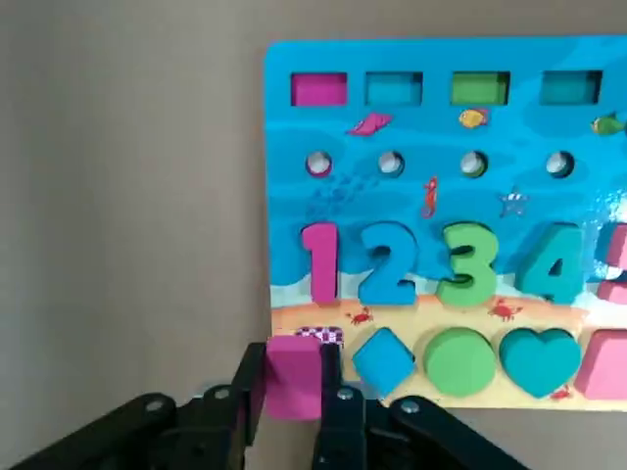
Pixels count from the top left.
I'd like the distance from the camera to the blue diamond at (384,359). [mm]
Approx. 188 mm
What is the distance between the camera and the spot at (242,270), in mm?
Approx. 193 mm
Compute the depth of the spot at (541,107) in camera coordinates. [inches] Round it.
Approx. 6 in
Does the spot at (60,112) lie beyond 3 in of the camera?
Yes
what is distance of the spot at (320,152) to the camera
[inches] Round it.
Approx. 7 in
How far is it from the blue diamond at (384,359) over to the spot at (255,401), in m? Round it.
Approx. 0.08 m
